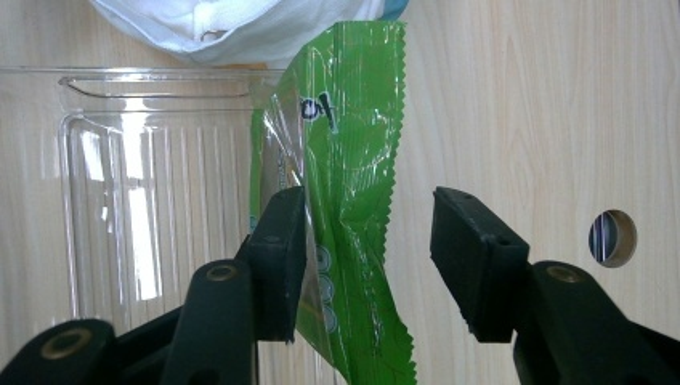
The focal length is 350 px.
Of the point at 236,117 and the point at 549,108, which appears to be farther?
the point at 549,108

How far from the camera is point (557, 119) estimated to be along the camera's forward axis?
28.2cm

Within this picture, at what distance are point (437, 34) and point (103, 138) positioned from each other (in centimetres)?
24.3

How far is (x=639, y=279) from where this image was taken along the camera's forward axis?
29.9cm

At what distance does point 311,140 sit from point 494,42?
23.4cm

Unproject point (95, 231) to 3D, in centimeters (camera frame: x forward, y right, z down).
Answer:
(22.0, -15.5, 2.5)

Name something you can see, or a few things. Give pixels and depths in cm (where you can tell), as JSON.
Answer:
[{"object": "clear plastic tray", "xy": [151, 161]}, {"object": "crinkled green foil packet", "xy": [345, 199], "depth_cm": 10.3}]

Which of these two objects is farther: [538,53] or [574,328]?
[538,53]

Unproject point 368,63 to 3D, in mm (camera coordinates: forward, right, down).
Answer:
(104, 9, -39)

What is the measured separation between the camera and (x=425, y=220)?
261mm

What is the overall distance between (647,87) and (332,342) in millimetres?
354

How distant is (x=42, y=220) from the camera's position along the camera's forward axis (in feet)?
0.702

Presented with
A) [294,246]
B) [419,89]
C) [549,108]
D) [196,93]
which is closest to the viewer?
[294,246]

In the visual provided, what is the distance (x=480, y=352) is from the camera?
0.271 m

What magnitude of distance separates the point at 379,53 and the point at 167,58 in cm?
18.1

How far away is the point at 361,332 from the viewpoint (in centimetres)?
10.2

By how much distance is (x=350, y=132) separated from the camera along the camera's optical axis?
10.6cm

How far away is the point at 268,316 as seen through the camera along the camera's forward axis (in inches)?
2.91
